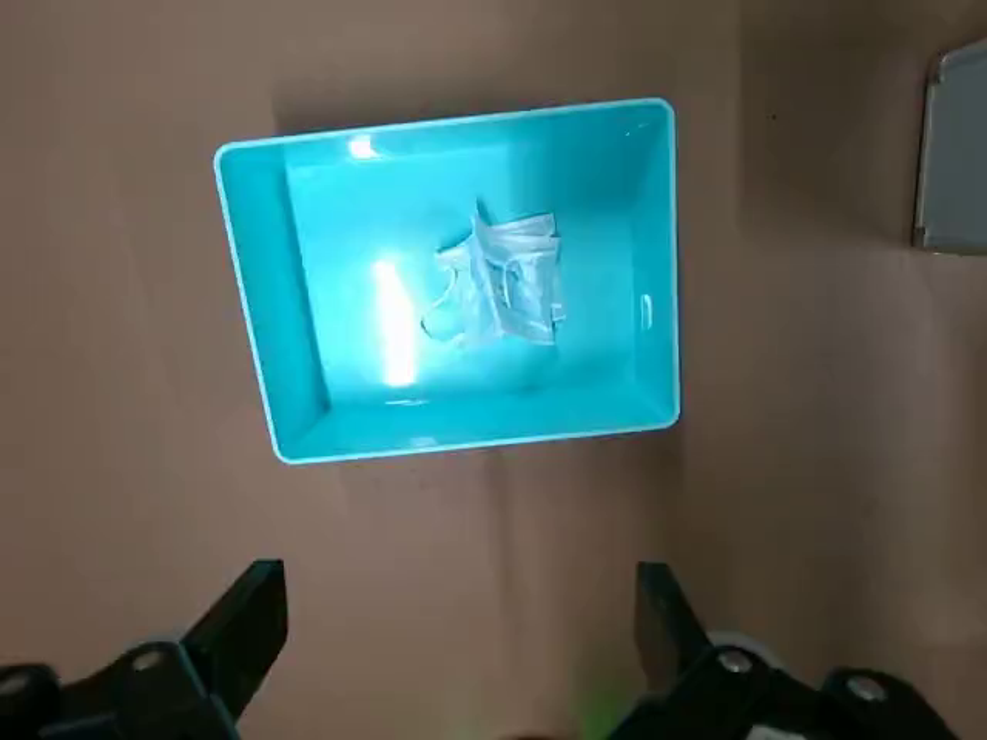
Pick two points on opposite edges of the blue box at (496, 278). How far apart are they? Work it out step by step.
Actual span ≈ 32.7 cm
Edges: (242, 304), (675, 261)
Span in the image = √((675 − 242)² + (304 − 261)²) = 435 px
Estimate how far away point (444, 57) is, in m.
0.490
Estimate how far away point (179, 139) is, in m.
0.503
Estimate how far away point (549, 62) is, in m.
0.491
